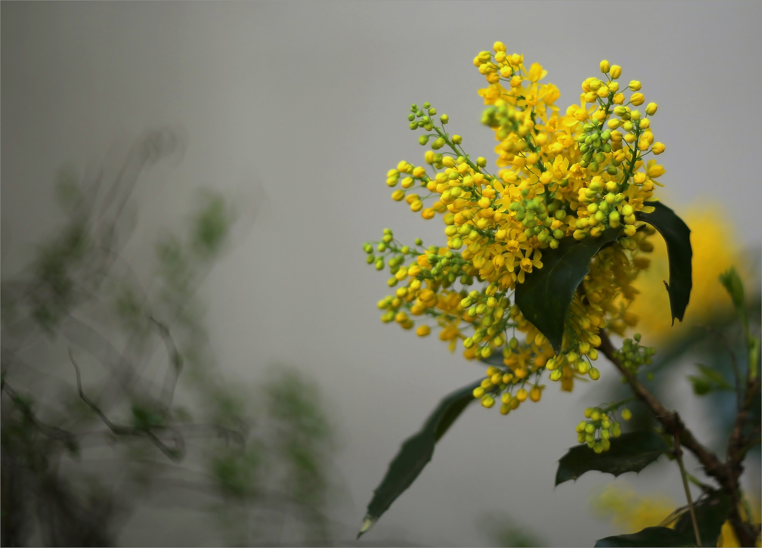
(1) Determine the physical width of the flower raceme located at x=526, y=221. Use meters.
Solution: The true width of the flower raceme located at x=526, y=221 is 0.068 meters.
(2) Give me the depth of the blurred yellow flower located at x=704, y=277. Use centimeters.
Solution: The blurred yellow flower located at x=704, y=277 is at a depth of 21.4 centimeters.
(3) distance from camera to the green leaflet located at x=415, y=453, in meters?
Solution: From where the picture was taken, the green leaflet located at x=415, y=453 is about 0.161 meters away.
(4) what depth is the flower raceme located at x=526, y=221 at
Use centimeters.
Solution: From the viewpoint of this photo, the flower raceme located at x=526, y=221 is 12.9 centimeters away.
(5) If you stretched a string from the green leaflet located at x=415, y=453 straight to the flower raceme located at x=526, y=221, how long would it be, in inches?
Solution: The vector from the green leaflet located at x=415, y=453 to the flower raceme located at x=526, y=221 has a length of 2.4 inches.
